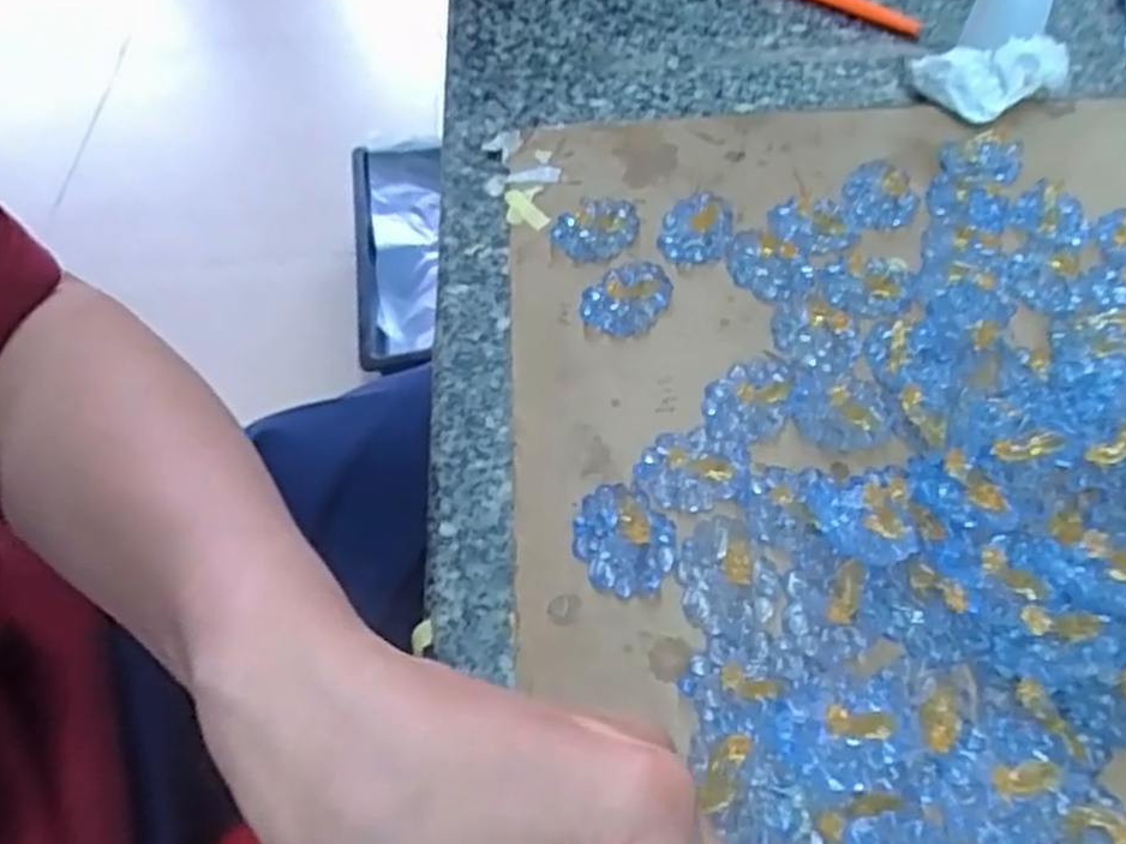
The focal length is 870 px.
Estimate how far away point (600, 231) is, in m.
0.366
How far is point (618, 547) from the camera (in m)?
0.282
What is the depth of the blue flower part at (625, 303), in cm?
34.7
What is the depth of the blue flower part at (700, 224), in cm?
37.0
